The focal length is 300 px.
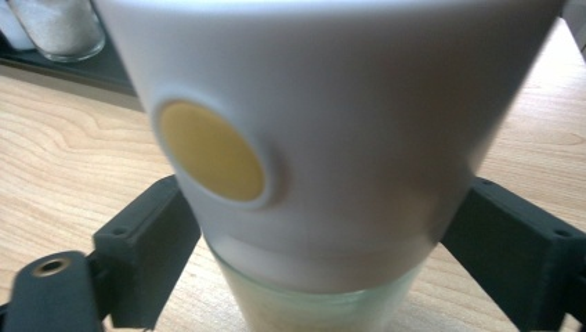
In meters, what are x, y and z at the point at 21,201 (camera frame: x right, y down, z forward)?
(-0.148, 0.019, 0.163)

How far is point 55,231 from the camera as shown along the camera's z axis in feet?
0.484

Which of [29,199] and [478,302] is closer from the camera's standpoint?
[478,302]

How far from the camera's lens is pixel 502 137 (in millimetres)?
173

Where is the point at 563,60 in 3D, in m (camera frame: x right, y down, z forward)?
(0.210, -0.082, 0.232)

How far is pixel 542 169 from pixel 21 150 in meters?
0.308

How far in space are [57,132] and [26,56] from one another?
0.415 feet

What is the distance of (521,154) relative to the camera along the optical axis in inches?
6.42

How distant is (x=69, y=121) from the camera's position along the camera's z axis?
0.704 feet

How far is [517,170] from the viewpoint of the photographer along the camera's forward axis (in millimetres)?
155

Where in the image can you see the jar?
[325,139]

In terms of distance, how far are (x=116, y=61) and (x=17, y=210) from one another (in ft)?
0.485

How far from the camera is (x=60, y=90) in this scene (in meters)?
0.248

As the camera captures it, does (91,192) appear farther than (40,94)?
No

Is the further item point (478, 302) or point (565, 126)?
point (565, 126)

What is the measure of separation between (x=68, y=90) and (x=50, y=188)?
0.120m

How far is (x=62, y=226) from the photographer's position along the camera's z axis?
150mm

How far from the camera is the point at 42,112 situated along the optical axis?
224 millimetres
